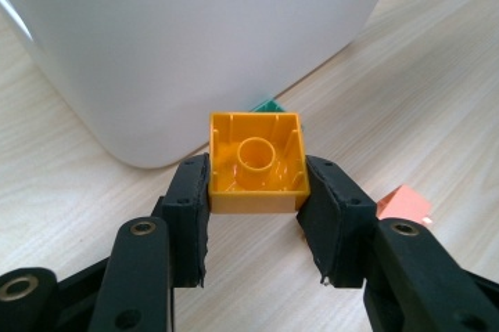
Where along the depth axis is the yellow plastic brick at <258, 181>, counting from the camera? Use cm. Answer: Somewhere near 9.3 centimeters.
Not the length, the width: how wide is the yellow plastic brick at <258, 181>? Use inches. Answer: It measures about 1.1 inches.
